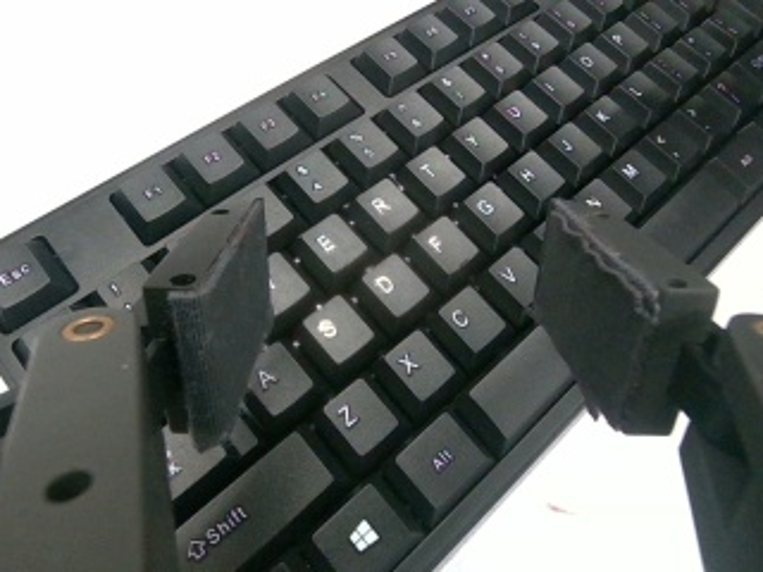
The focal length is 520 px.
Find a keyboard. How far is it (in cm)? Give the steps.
Location: (509, 106)
Edges: (351, 48), (561, 427)
Size in pixels = sqrt((561 - 351)^2 + (427 - 48)^2) = 433 px
Actual size: about 13.0 cm
Distance from the camera = focal length * actual size / size in pixels = 520 * 13.0 / 433 = 15.6 cm
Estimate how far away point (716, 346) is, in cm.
7.5
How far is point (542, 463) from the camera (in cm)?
13.7
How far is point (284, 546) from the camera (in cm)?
11.0
